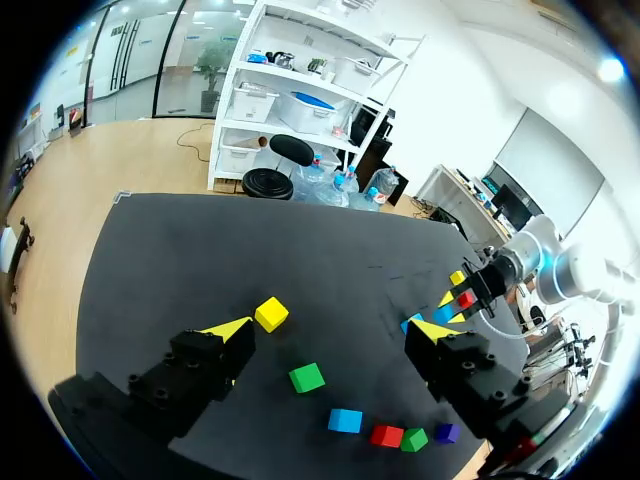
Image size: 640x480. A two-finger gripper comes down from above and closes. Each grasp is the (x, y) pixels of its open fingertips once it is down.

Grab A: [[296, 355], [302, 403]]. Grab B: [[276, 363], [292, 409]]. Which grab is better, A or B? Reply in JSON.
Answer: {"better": "A", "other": "slips"}

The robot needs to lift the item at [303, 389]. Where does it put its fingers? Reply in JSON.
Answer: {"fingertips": [[285, 386], [321, 372]]}

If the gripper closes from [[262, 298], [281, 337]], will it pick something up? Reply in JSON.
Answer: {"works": true}

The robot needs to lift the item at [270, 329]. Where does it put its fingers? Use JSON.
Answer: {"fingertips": [[256, 304], [284, 331]]}

